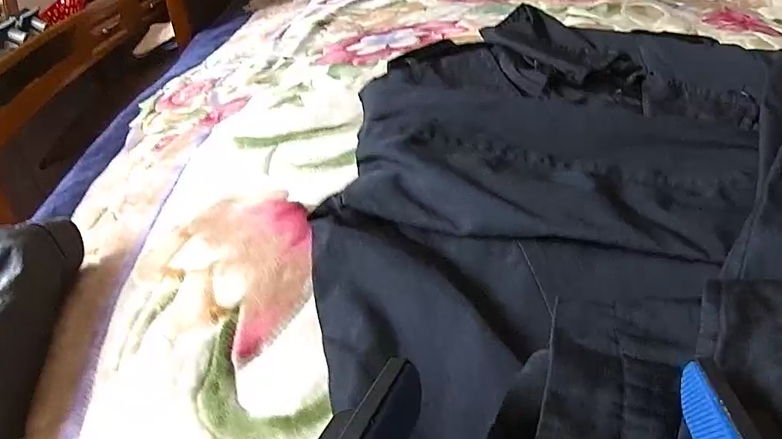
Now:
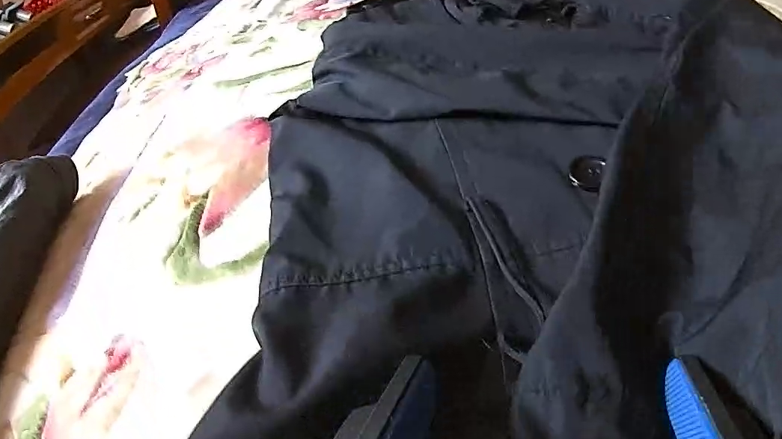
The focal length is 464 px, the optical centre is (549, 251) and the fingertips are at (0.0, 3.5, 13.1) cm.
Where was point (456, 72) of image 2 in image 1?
[532, 171]
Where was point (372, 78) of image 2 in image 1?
[434, 175]
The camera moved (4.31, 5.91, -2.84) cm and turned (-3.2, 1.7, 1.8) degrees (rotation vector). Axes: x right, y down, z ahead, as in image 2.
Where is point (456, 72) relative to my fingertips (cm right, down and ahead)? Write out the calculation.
Same point in image 1: (532, 171)
Lens distortion: too large to triangulate
Depth by eye ≈ 29.4 cm
Right of the camera ≈ -6.3 cm
Down from the camera ≈ -12.2 cm
From the fingertips = (right, down, depth) - fingertips = (-6.3, -12.2, 29.4) - (0.0, 3.5, 13.1) = (-6.3, -15.7, 16.3) cm
Between the fingers? no
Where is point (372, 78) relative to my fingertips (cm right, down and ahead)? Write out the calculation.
Same point in image 1: (434, 175)
Lens distortion: too large to triangulate
Depth by eye ≈ 27.3 cm
Right of the camera ≈ -11.6 cm
Down from the camera ≈ -11.4 cm
From the fingertips = (right, down, depth) - fingertips = (-11.6, -11.4, 27.3) - (0.0, 3.5, 13.1) = (-11.6, -14.9, 14.2) cm
Between the fingers? no
